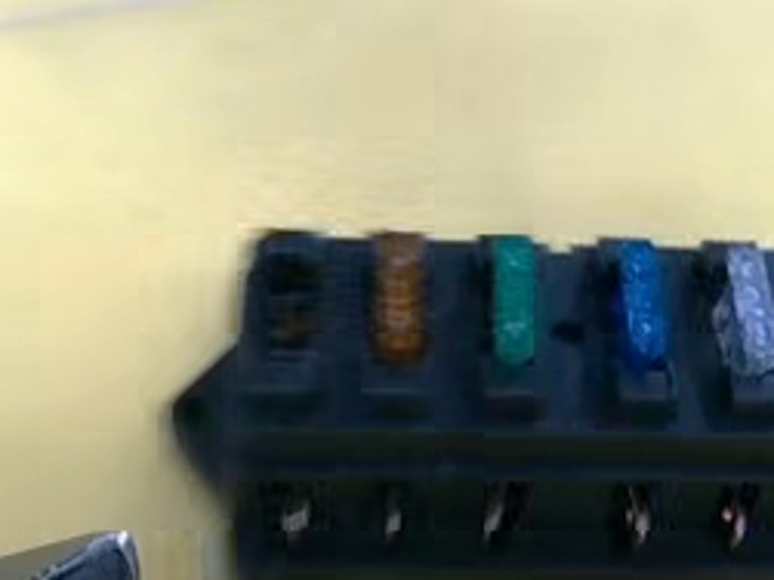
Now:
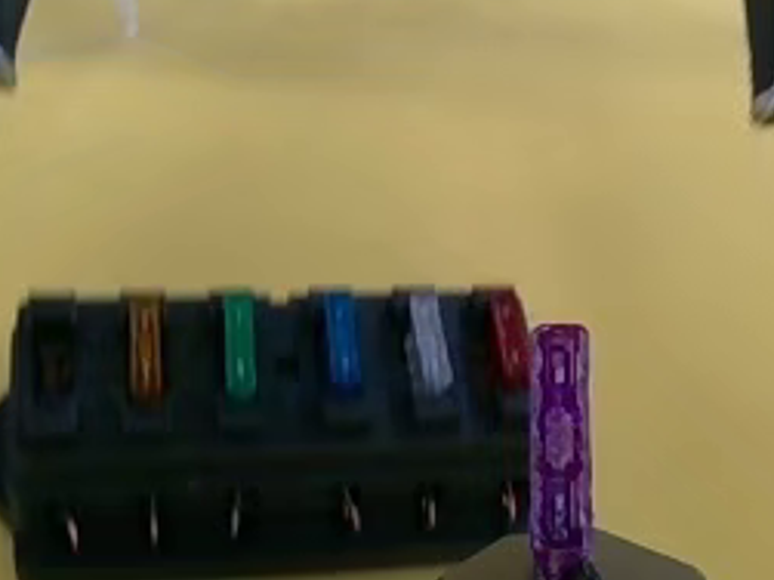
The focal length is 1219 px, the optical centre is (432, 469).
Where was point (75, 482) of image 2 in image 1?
[306, 459]
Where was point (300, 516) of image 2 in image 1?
[568, 522]
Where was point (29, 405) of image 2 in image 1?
[257, 360]
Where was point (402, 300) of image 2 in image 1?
[717, 256]
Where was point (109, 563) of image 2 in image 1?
[342, 562]
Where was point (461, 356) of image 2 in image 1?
out of view
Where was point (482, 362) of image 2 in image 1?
out of view
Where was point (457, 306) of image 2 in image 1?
out of view
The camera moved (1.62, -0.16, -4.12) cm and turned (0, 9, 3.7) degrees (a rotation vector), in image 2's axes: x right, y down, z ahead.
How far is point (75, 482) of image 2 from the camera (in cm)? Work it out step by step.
Same point in image 1: (306, 459)
Lens distortion: small
Corrected for the turn = (306, 459) rotated by (0, -9, -3.7) degrees = (107, 473)
Parallax in x = 107 - 75 = 32 px
Pixels from centre = 107 - 432 = -325 px
Depth = (focal length * move right - pixels from centre * move ahead) / parallax = (1219 * 1.62 - (-325) * (-4.12)) / 32 = (1974.78 - 1339) / 32 = 635.78 / 32 = 19.9 cm
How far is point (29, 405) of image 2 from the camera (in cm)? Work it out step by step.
Same point in image 1: (257, 360)
Lens distortion: small
Corrected for the turn = (257, 360) rotated by (0, -9, -3.7) degrees = (48, 374)
Parallax in y = 374 - 405 = -31 px
Pixels from centre = 374 - 469 = -95 px
Depth = (focal length * move down - pixels from centre * move ahead) / parallax = (1219 * (-0.16) - (-95) * (-4.12)) / (-31) = (-195.04 - 391.4) / (-31) = -586.44 / (-31) = 18.9 cm
